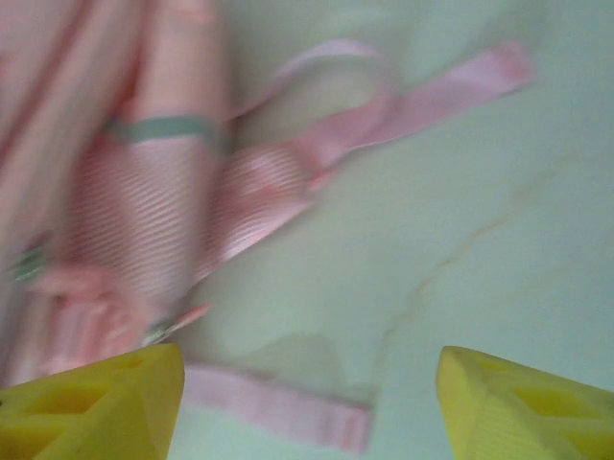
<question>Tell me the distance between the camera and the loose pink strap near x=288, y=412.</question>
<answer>21.4 cm</answer>
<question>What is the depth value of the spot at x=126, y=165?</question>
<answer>18.0 cm</answer>
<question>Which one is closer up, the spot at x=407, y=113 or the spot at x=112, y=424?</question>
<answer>The spot at x=112, y=424</answer>
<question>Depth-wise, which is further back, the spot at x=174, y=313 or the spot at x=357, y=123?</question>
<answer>The spot at x=357, y=123</answer>
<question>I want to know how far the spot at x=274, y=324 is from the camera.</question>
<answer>22.0 cm</answer>
